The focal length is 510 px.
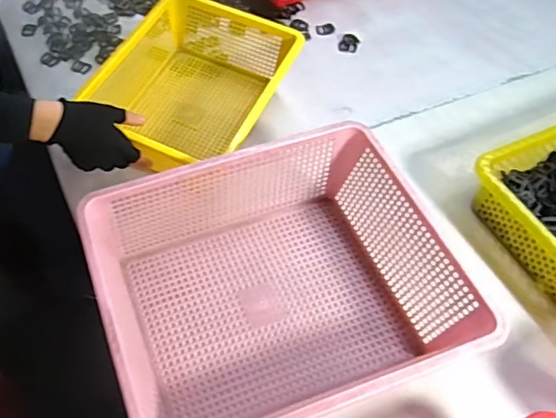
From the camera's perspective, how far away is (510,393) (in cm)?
65.9

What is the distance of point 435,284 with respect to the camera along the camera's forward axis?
0.628 meters

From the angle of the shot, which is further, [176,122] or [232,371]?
[176,122]

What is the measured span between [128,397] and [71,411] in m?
0.498

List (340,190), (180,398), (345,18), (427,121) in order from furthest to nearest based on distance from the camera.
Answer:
1. (345,18)
2. (427,121)
3. (340,190)
4. (180,398)

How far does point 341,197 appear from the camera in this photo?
73.7cm

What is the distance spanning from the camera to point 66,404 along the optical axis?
2.801 ft

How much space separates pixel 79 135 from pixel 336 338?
0.406m

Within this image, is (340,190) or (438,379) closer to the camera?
(438,379)

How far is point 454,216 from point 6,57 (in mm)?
768

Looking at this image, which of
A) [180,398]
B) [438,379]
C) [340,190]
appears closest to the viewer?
[180,398]

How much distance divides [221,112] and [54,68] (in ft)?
0.988

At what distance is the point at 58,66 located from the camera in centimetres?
81.7

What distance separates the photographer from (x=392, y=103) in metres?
0.881

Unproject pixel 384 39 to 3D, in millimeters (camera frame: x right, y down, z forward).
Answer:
(184, -306, 963)

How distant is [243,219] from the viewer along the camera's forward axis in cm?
70.0

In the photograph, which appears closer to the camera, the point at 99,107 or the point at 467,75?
the point at 99,107

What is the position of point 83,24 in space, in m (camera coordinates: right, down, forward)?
(-0.360, -0.343, 0.886)

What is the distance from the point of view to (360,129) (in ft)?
2.191

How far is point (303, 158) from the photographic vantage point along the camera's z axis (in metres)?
0.676

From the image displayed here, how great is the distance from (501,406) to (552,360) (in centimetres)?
9.5

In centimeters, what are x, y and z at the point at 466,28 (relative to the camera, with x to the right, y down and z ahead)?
(33.1, -32.9, 99.9)

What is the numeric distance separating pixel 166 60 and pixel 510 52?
0.601 metres
